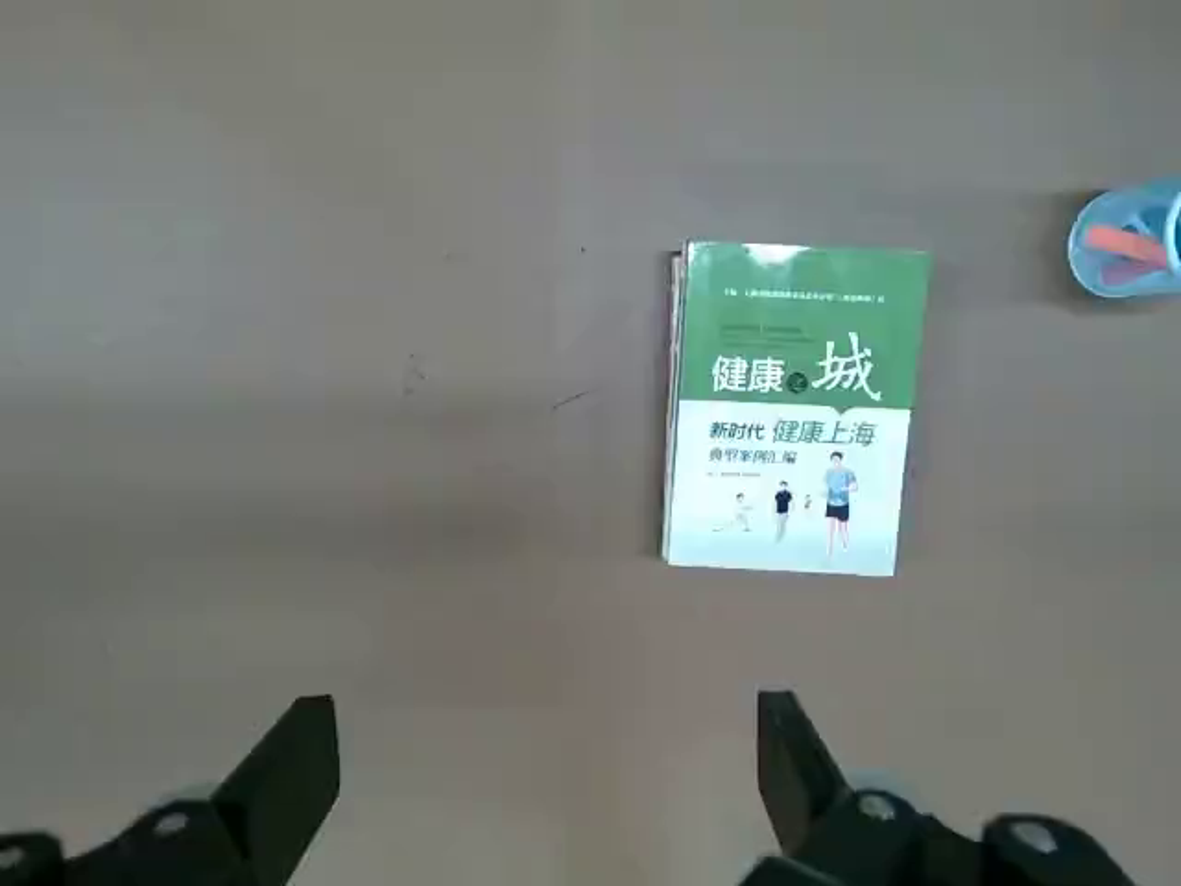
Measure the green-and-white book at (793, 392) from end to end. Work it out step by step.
Physical size ≈ 24.1 cm
Opposite edges: (784, 572), (802, 245)
Apparent size = √((802 − 784)² + (572 − 245)²) = 327 px
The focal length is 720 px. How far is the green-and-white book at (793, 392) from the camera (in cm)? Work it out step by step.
Distance = focal length × physical size / apparent size = 720 × 24.1 / 327 = 53.1 cm
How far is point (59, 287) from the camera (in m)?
0.548
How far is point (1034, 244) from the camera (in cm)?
54.5
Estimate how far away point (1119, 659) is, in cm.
59.9
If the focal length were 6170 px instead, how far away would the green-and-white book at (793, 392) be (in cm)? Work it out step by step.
Distance = focal length × physical size / apparent size = 6170 × 24.1 / 327 = 454.7 cm
